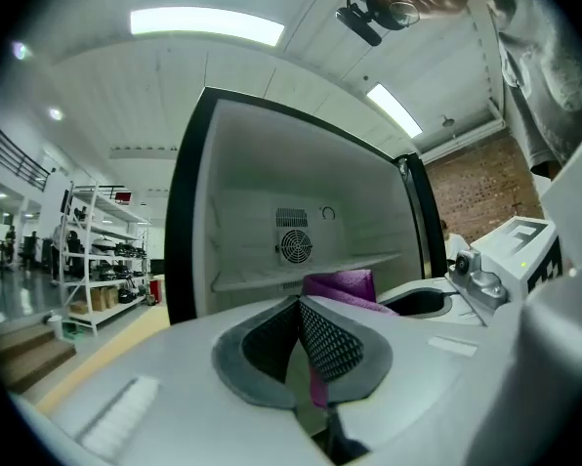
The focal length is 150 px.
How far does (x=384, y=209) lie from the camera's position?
12.43 inches

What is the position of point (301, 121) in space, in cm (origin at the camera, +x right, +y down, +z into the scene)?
(1.2, -14.9, 16.6)

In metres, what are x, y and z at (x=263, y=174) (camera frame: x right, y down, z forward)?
(-0.057, -0.118, 0.282)

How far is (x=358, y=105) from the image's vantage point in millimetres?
1279

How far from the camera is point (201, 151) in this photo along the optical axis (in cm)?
10.8

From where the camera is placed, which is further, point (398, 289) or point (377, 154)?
point (377, 154)

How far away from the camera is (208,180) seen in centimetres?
11.4

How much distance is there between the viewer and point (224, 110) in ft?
0.41

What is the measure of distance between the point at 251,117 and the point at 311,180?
0.20 meters

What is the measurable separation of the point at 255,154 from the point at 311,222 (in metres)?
0.23

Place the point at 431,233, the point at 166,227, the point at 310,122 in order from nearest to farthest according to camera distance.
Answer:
1. the point at 166,227
2. the point at 310,122
3. the point at 431,233

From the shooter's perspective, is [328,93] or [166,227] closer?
[166,227]

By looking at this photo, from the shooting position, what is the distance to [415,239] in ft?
0.83

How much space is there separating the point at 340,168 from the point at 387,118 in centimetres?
217.0

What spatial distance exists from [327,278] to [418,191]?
30.2 cm

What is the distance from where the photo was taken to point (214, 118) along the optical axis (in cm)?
11.7

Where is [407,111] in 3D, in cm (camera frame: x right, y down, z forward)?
(136.1, -141.8, 111.1)

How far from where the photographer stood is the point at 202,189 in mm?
106

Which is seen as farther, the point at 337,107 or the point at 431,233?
the point at 337,107

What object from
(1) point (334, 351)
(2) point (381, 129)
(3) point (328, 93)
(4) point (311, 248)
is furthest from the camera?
(2) point (381, 129)

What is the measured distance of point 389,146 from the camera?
219.8 cm

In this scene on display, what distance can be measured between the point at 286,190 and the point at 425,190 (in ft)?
1.06

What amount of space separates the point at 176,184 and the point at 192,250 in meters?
0.05
